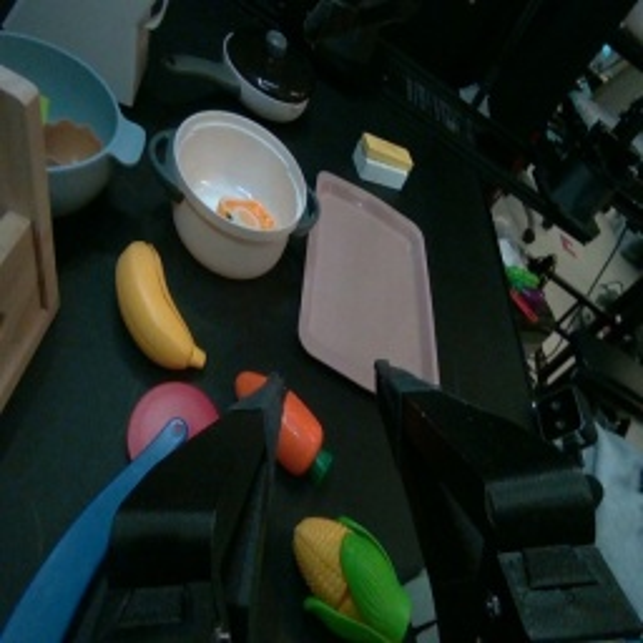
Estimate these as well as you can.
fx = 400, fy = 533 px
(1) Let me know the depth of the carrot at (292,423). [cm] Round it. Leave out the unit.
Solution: 26
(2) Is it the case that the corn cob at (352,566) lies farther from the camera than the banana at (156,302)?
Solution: no
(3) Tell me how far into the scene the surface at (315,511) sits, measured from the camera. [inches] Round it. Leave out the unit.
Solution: 11
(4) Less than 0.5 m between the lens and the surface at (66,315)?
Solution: yes
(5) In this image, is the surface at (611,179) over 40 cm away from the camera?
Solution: yes
